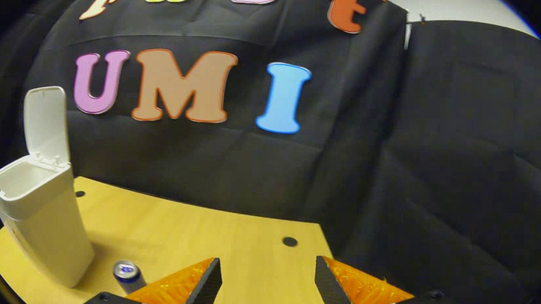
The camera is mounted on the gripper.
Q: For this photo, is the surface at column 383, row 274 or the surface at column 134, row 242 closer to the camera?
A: the surface at column 134, row 242
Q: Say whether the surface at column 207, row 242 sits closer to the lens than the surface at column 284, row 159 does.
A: yes
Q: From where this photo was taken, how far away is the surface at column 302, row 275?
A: 19.2 inches
